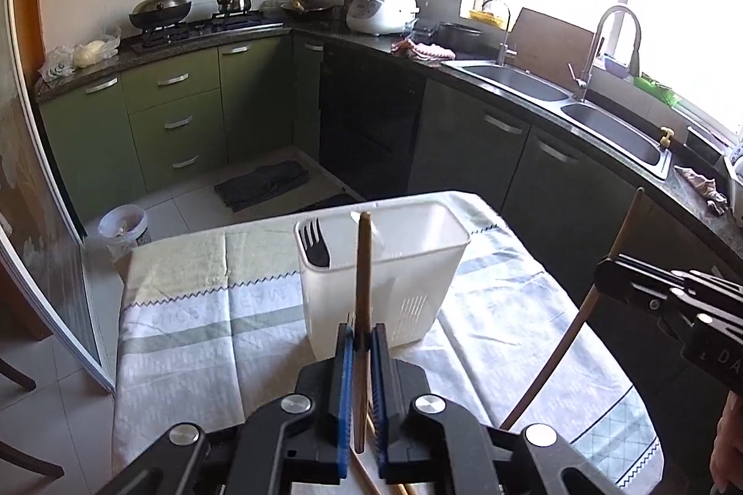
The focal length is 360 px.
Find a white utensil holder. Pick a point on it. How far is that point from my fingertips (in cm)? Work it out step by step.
Where the fingertips would meet: pixel (359, 341), depth: about 13.1 cm
White utensil holder: pixel (409, 286), depth: about 31.0 cm
Forward = object depth - fingertip depth = 31.0 - 13.1 = 17.9 cm
Right of the fingertips: about 4.4 cm
Down from the fingertips: about -0.2 cm
Distance = sqrt(forward^2 + right^2 + down^2) = sqrt(17.9^2 + 4.4^2 + (-0.2)^2) = 18.4 cm
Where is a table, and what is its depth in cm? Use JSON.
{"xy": [177, 332], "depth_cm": 37.8}
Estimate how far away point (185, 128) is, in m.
1.509
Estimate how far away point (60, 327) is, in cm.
68.1
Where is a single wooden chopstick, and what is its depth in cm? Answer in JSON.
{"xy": [363, 274], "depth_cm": 12.7}
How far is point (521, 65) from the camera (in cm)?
122.2
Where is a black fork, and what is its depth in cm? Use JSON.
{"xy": [317, 243], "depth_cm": 30.5}
